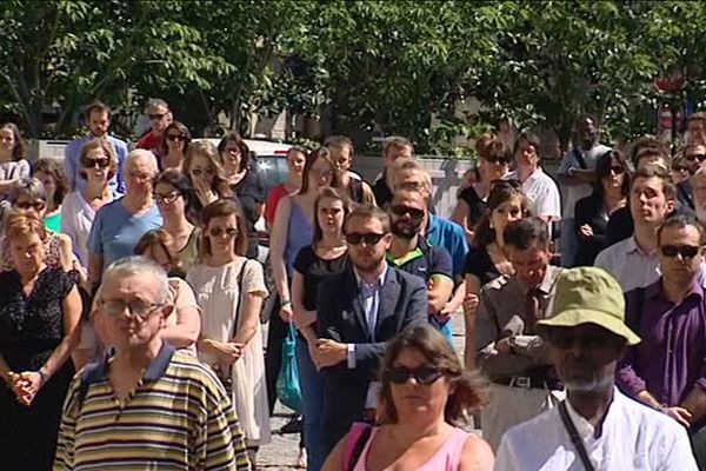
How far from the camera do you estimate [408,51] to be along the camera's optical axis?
1424 inches

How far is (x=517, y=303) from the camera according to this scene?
374 inches

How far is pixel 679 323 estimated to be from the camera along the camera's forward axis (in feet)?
30.1

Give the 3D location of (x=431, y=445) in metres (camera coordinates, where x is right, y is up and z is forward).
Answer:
(0.23, -0.63, 6.70)

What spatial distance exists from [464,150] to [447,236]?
1021 inches

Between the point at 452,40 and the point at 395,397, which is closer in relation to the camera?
the point at 395,397

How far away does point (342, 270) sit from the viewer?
1074 cm

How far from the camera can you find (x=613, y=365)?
5.83 meters

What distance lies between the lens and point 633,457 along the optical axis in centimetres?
562

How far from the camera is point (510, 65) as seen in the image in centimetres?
3967

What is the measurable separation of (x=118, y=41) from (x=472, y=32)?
6.45 m

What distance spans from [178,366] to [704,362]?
277cm

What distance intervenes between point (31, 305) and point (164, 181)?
2.14m

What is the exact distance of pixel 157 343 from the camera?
7.28m

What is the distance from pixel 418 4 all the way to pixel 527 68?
4.26 meters

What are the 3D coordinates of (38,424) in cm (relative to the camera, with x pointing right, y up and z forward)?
(-142, -85, 1015)

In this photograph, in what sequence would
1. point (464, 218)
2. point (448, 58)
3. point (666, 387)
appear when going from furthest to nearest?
point (448, 58)
point (464, 218)
point (666, 387)

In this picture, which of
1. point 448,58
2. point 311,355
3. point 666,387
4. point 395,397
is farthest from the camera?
point 448,58

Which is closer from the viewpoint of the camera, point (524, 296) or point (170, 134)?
point (524, 296)

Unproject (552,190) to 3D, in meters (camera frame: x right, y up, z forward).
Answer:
(1.52, 0.35, 17.11)

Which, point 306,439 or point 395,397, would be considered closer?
point 395,397

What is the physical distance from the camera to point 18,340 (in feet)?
33.0

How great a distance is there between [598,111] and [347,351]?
31.0 meters
